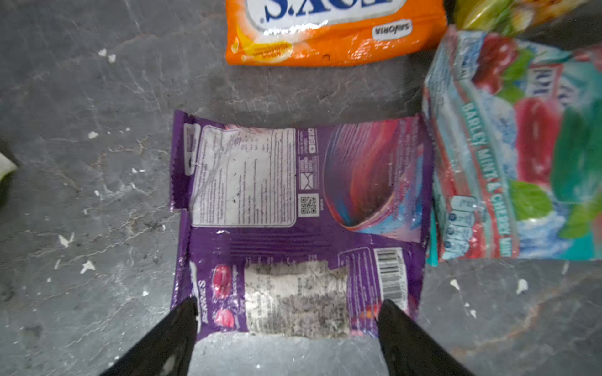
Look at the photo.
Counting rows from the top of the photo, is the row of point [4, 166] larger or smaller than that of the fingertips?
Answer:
Smaller.
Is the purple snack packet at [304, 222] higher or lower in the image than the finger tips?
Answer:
Higher.
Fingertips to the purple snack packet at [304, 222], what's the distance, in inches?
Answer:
Around 1.6 in.
